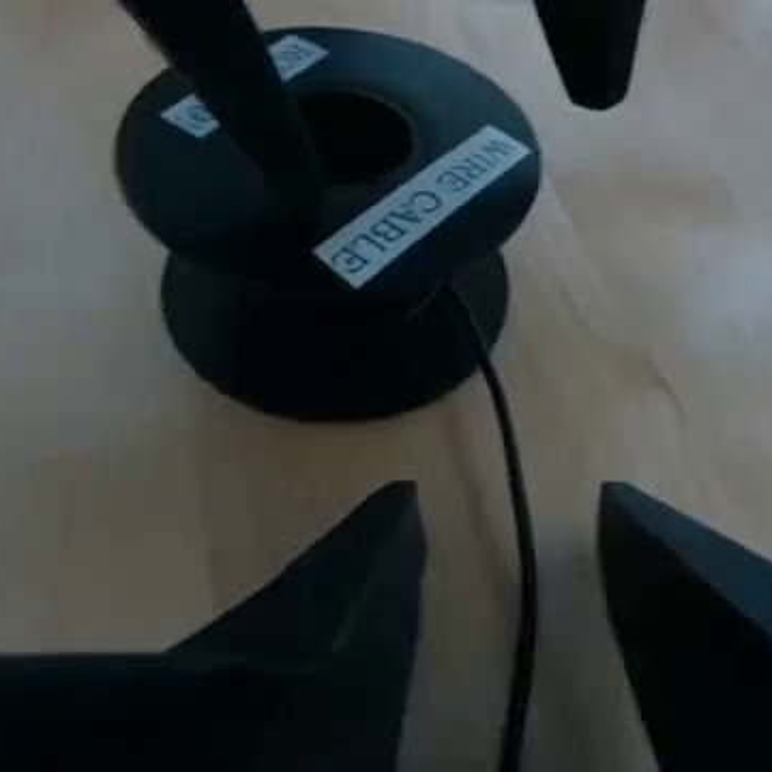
L/R offset to the black spool near [318, 215] from the tips? A rough figure will do. Answer: Roughly 3 cm to the left for the black spool near [318, 215].
Seen from my wrist camera, is the black spool near [318, 215] above or below my line, and how far? A rough figure will do. Answer: Move 4 cm up.
